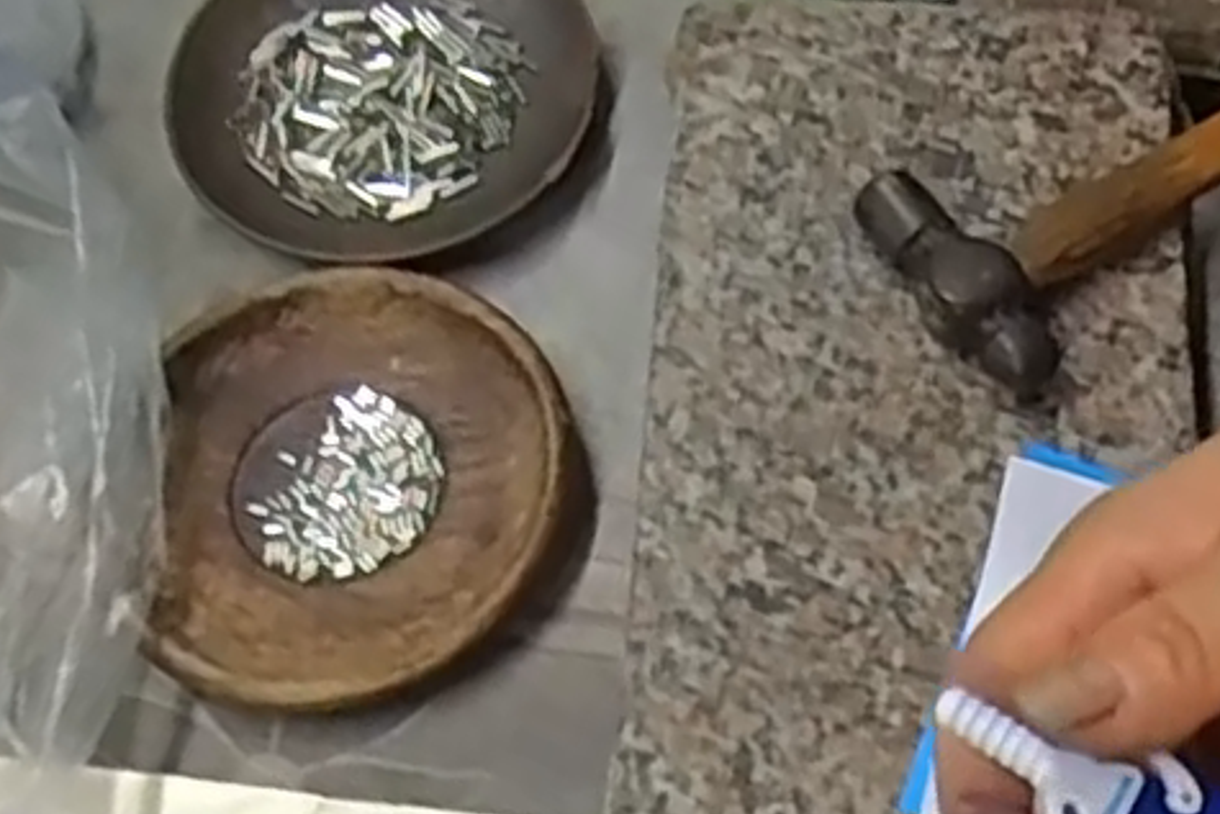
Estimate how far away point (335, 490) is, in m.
0.35
